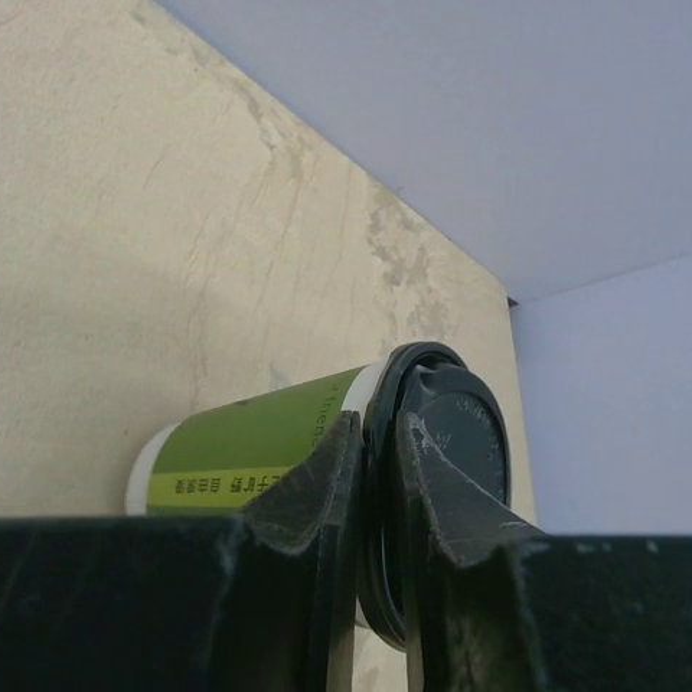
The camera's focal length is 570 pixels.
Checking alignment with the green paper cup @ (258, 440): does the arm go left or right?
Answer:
Left.
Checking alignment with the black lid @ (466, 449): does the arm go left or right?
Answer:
Right.
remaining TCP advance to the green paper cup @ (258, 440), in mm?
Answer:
7mm.
